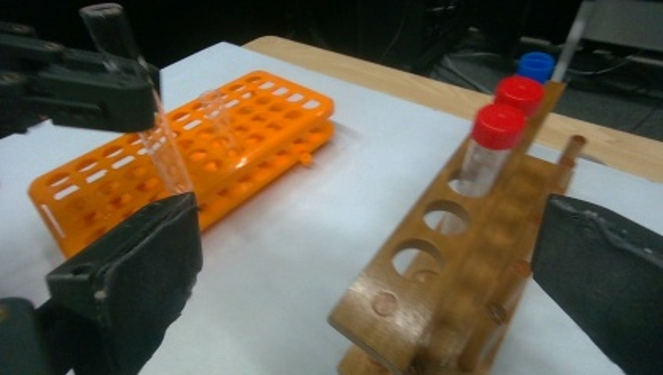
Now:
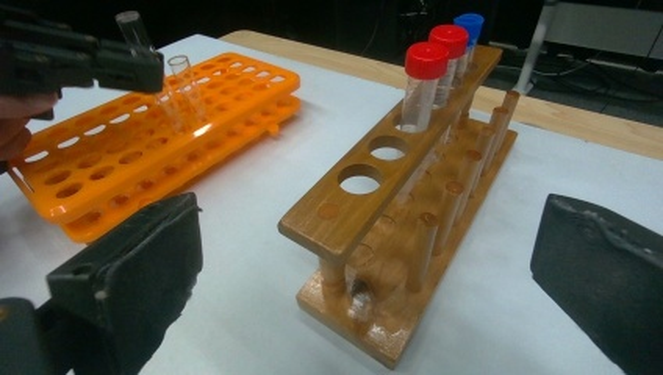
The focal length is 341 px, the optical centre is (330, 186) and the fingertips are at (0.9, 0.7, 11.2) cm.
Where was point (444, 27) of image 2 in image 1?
[515, 79]
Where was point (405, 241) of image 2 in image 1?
[456, 303]
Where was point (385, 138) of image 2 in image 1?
[441, 202]
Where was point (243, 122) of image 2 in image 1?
[275, 153]
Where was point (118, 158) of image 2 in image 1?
[148, 195]
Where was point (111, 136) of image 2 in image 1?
[140, 169]
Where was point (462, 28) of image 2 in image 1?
[535, 82]
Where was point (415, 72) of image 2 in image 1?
[484, 140]
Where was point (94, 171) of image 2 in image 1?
[125, 210]
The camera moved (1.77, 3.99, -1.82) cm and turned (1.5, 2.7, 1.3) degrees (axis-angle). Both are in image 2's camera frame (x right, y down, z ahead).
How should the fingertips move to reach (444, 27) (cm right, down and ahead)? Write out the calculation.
Same point in image 1: (515, 79)
Lens distortion: small
Without the rotation = (515, 79) rotated by (-1.5, -2.7, -1.3) degrees = (491, 87)
Disparity in y = 87 − 27 = 60 px
Pixels from centre = 87 − 186 = -99 px
Depth = (focal length × move down − pixels from centre × move ahead) ÷ disparity = (341 × 3.99 − (-99) × (-1.82)) ÷ 60 = (1360.59 − 180.18) ÷ 60 = 1180.41 ÷ 60 = 19.7 cm
Right of the camera = (x − centre x) × depth ÷ focal length = (444 − 330) × 19.7 ÷ 341 = 6.6 cm
Down from the camera = (y − centre y) × depth ÷ focal length = (27 − 186) × 19.7 ÷ 341 = -9.2 cm
From the fingertips = (right, down, depth) − fingertips = (6.6, -9.2, 19.7) − (0.9, 0.7, 11.2) = (5.7, -9.9, 8.5) cm
If I closed now, would that point be between the fingertips? no
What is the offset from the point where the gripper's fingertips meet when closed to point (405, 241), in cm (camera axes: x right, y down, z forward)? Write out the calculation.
Same point in image 1: (456, 303)
Lens distortion: small
Without the rotation = (456, 303) rotated by (-1.5, -2.7, -1.3) degrees = (442, 308)
Disparity in y = 308 − 241 = 67 px
Pixels from centre = 308 − 186 = 122 px
Depth = (focal length × move down − pixels from centre × move ahead) ÷ disparity = (341 × 3.99 − 122 × (-1.82)) ÷ 67 = (1360.59 − (-222.04)) ÷ 67 = 1582.63 ÷ 67 = 23.6 cm
Right of the camera = (x − centre x) × depth ÷ focal length = (405 − 330) × 23.6 ÷ 341 = 5.2 cm
Down from the camera = (y − centre y) × depth ÷ focal length = (241 − 186) × 23.6 ÷ 341 = 3.8 cm
From the fingertips = (right, down, depth) − fingertips = (5.2, 3.8, 23.6) − (0.9, 0.7, 11.2) = (4.3, 3.1, 12.4) cm
If I closed now, would that point be between the fingertips? no
